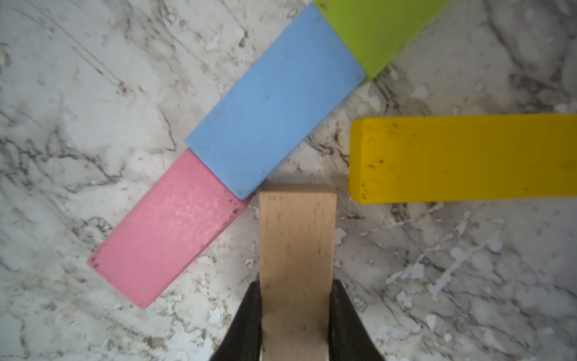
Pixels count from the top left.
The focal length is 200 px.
depth at the surface at column 326, row 136 ... 8.6 cm
depth at the pink block seen at column 169, row 228 ... 7.6 cm
depth at the surface at column 151, row 317 ... 9.9 cm
depth at the surface at column 515, row 241 ... 9.8 cm
depth at the surface at column 435, row 134 ... 7.3 cm
depth at the tan block seen at column 297, row 231 ... 7.6 cm
